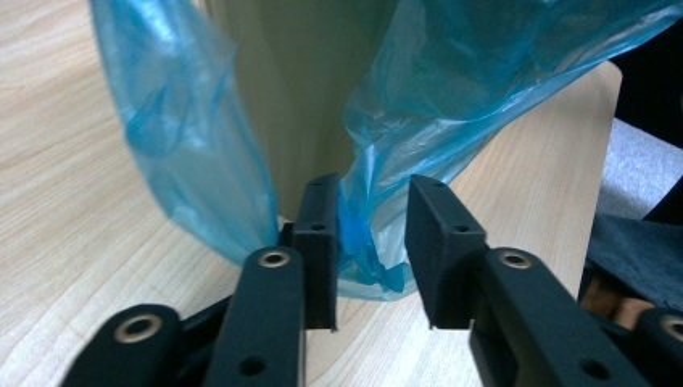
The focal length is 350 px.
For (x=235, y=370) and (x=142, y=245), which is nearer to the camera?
(x=235, y=370)

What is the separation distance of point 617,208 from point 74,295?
1.436 meters

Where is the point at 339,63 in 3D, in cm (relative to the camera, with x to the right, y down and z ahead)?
(-0.1, -4.0, 10.7)

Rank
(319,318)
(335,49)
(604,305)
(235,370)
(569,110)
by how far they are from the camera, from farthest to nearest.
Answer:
(569,110), (604,305), (335,49), (319,318), (235,370)

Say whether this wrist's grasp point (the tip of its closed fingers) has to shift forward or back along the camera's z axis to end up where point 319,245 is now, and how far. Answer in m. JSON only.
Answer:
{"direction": "back", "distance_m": 0.038}

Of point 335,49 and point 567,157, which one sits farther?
point 567,157

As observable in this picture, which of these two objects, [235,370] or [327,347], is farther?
[327,347]

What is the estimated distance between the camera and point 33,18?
0.959 ft

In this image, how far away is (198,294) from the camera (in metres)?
0.196

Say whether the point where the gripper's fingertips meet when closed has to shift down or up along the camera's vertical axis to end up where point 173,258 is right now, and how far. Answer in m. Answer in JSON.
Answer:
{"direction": "down", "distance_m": 0.030}

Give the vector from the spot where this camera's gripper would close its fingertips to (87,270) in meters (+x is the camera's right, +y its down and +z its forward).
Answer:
(-0.150, 0.035, 0.078)

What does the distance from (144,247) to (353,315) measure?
0.424 feet

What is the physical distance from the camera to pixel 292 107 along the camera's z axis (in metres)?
0.141

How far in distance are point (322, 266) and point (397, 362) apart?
0.146 m

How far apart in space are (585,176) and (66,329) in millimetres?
393

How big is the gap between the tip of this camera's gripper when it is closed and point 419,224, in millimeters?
23

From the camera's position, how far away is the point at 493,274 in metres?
0.067

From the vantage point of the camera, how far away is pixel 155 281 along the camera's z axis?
195mm

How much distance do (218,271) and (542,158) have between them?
287 millimetres

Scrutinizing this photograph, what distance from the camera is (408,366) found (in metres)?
0.194

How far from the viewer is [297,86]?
0.127m

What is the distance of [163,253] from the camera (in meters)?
0.204

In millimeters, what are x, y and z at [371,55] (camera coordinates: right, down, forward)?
(8, -40, 100)

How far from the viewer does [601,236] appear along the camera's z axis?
328mm

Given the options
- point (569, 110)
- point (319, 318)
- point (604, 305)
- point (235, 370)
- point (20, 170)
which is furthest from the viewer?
point (569, 110)

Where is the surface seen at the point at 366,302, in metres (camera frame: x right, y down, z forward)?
(0.015, 0.065, 0.209)

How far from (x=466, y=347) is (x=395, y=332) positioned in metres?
0.044
